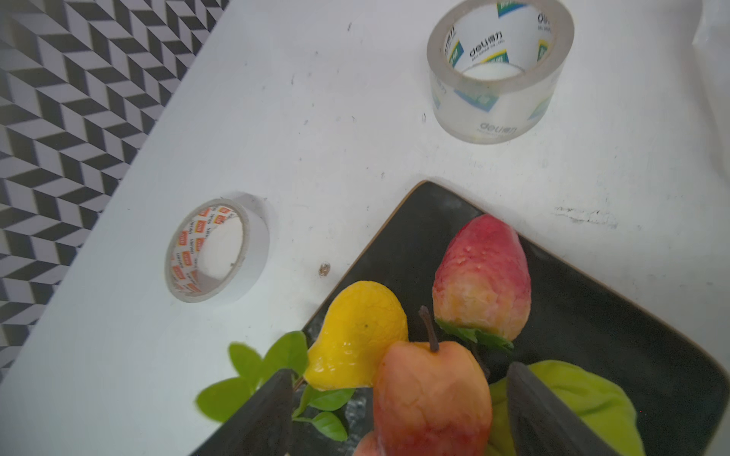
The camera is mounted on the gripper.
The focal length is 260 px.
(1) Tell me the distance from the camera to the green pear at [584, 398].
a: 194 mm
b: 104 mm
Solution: b
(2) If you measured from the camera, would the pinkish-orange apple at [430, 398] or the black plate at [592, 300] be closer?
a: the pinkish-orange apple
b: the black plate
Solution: a
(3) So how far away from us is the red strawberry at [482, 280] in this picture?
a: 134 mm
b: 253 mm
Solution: a
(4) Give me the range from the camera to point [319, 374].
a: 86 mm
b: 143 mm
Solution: b
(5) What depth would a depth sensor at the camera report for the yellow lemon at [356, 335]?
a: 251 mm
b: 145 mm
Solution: b
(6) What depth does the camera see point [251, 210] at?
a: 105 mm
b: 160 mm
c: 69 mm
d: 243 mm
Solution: d
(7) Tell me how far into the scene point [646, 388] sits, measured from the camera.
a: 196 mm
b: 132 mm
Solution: b
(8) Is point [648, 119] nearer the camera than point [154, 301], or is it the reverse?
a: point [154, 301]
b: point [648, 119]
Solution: b
